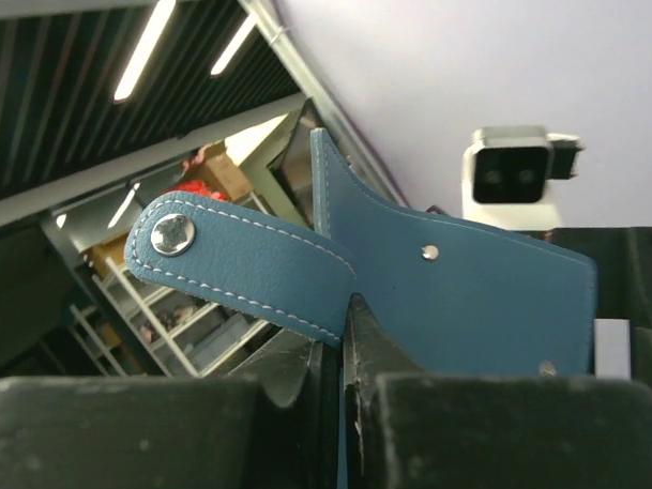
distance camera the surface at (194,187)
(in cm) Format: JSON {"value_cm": 406.2}
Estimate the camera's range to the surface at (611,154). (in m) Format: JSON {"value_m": 0.536}
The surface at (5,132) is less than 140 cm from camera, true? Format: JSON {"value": false}
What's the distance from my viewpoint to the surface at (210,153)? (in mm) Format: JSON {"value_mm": 4188}
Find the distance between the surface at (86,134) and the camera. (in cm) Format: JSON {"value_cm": 339.0}
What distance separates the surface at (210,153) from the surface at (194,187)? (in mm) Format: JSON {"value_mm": 363}
